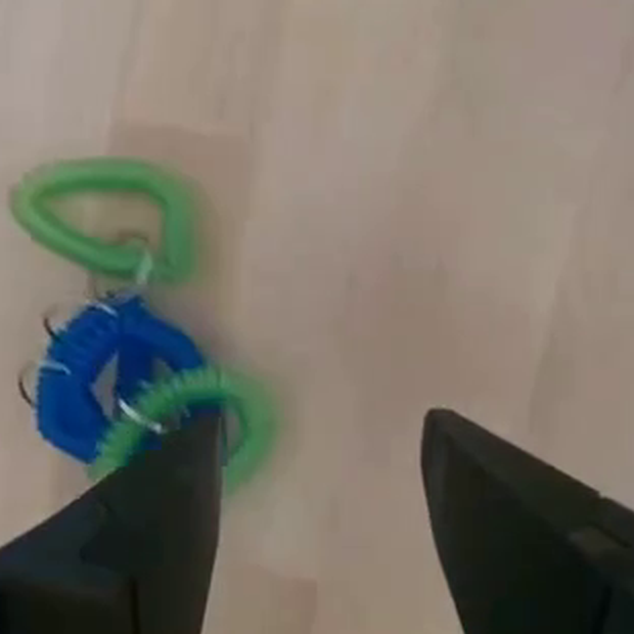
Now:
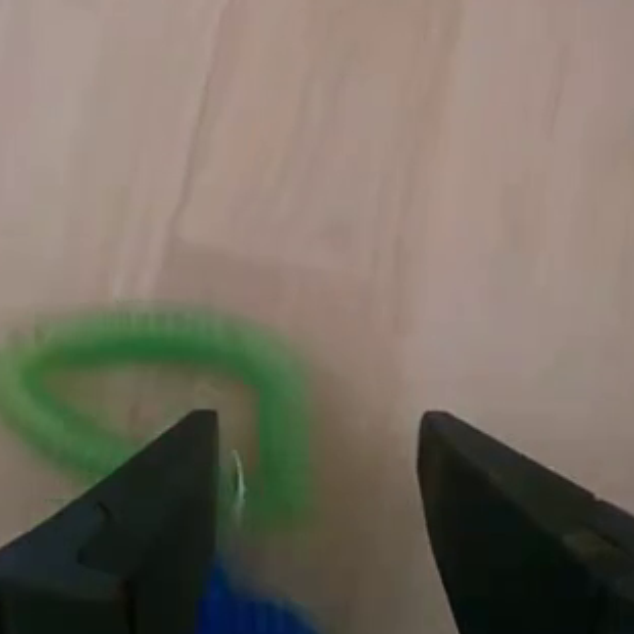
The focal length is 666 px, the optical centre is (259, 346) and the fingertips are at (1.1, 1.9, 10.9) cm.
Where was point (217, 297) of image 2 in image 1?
[143, 152]
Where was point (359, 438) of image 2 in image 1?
[224, 240]
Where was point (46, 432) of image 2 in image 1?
[50, 237]
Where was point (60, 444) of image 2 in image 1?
[54, 242]
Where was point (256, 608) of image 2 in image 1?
[160, 333]
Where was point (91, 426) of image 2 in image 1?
[74, 232]
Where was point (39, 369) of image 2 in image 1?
[42, 198]
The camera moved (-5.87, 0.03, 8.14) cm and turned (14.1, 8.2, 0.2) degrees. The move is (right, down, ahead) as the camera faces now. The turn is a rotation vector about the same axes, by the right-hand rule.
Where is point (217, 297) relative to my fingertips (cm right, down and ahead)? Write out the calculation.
Match in image 1: (143, 152)
Lens distortion: small
Without the rotation = (143, 152) rotated by (-14.1, -8.2, -0.2) degrees = (48, 318)
Disparity in x = 48 - 217 = -169 px
Pixels from centre = 48 - 259 = -211 px
Depth = (focal length * move right - pixels from centre * move ahead) / disparity = (666 * (-5.87) - (-211) * 8.14) / (-169) = (-3909.42 - (-1717.54)) / (-169) = -2191.88 / (-169) = 13.0 cm
Right of the camera = (x - centre x) * depth / focal length = (217 - 259) * 13.0 / 666 = -0.8 cm
Down from the camera = (y - centre y) * depth / focal length = (297 - 346) * 13.0 / 666 = -1.0 cm
Offset = (right, down, depth) - fingertips = (-0.8, -1.0, 13.0) - (1.1, 1.9, 10.9) = (-1.9, -2.9, 2.1) cm
Would the fingertips close on that exact spot? no
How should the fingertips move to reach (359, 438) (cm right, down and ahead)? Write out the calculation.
Match in image 1: (224, 240)
Lens distortion: small
Without the rotation = (224, 240) rotated by (-14.1, -8.2, -0.2) degrees = (127, 405)
Disparity in x = 127 - 359 = -232 px
Pixels from centre = 127 - 259 = -132 px
Depth = (focal length * move right - pixels from centre * move ahead) / disparity = (666 * (-5.87) - (-132) * 8.14) / (-232) = (-3909.42 - (-1074.48)) / (-232) = -2834.94 / (-232) = 12.2 cm
Right of the camera = (x - centre x) * depth / focal length = (359 - 259) * 12.2 / 666 = 1.8 cm
Down from the camera = (y - centre y) * depth / focal length = (438 - 346) * 12.2 / 666 = 1.7 cm
Offset = (right, down, depth) - fingertips = (1.8, 1.7, 12.2) - (1.1, 1.9, 10.9) = (0.7, -0.2, 1.3) cm
Would the fingertips close on that exact spot? maybe
